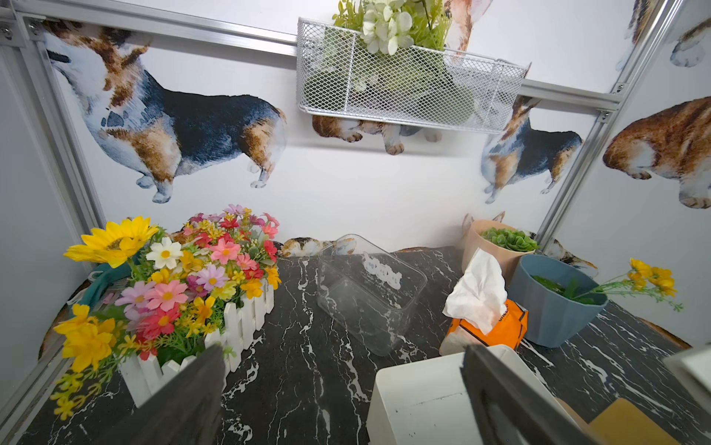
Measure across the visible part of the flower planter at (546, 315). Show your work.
Real size ≈ 16.3 cm
Edges: (534, 343), (570, 265)
Size in the image = √((570 − 534)² + (343 − 265)²) = 86 px
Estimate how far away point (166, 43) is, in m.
0.405
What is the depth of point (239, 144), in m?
0.502
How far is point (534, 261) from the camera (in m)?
0.516
